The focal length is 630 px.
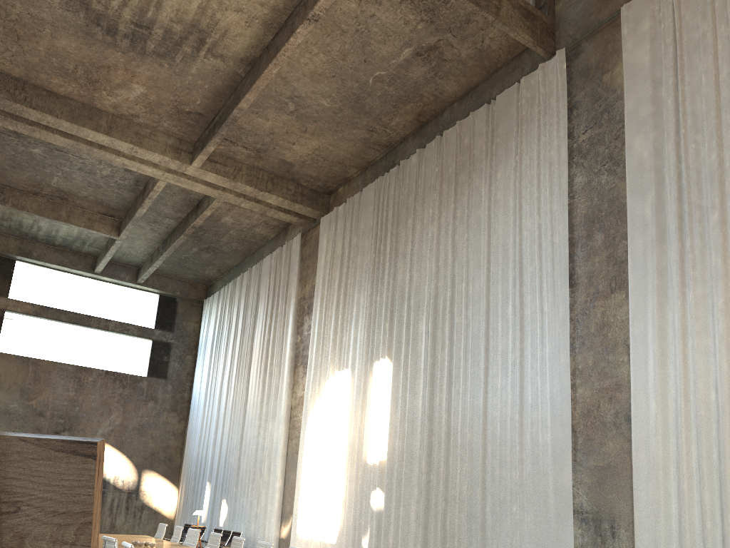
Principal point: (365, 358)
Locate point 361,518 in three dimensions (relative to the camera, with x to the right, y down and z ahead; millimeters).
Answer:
(-61, 3054, 12000)

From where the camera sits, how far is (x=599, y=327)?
8410 mm

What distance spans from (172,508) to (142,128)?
43.7ft

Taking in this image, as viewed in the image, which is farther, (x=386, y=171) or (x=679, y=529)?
(x=386, y=171)

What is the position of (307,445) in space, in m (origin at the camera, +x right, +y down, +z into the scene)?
(-1.31, 1.98, 14.33)

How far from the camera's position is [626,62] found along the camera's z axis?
28.4ft

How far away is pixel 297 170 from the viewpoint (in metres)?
15.1

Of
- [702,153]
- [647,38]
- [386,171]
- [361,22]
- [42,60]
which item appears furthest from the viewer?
[386,171]

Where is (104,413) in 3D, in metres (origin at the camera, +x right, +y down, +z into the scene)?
(-8.84, 1.85, 21.25)

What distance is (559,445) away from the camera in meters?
8.40

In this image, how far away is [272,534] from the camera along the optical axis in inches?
589

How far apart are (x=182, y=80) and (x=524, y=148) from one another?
266 inches

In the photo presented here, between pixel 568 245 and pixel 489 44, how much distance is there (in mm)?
4123

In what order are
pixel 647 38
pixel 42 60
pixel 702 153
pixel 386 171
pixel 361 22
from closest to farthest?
pixel 702 153 → pixel 647 38 → pixel 361 22 → pixel 42 60 → pixel 386 171

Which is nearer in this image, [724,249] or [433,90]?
[724,249]

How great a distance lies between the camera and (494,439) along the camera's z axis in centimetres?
944

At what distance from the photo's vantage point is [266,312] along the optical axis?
17919 mm

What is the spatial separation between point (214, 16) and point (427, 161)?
15.1 ft

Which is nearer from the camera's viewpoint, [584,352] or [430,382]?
[584,352]

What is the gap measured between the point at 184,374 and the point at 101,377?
288cm

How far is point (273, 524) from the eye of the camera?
15.0m

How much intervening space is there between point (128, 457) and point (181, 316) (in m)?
5.44

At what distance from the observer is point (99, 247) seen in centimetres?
2067
